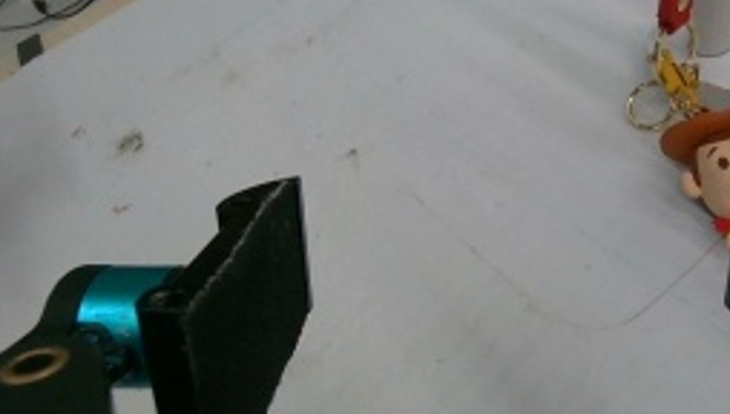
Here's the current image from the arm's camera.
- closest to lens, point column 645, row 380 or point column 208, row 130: point column 645, row 380
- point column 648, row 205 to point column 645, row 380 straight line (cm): 8
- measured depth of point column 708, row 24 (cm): 26
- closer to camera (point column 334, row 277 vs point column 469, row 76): point column 334, row 277
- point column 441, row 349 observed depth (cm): 24
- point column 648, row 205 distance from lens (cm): 25
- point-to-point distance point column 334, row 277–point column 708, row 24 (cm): 20
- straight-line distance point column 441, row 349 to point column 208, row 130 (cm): 21
